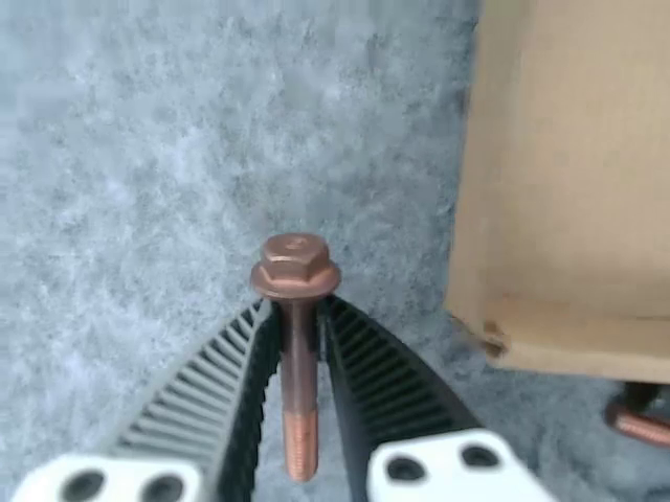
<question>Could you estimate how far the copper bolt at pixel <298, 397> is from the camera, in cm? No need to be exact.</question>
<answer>About 13 cm.</answer>
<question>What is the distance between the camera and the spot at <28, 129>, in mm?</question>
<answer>About 152 mm.</answer>
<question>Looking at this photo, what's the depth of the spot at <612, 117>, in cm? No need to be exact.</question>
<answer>About 16 cm.</answer>
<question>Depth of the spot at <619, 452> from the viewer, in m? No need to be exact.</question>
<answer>About 0.17 m.</answer>
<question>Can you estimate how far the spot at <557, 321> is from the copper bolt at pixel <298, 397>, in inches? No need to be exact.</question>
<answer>About 3 in.</answer>
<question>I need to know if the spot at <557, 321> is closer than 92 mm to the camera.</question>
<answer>No.</answer>
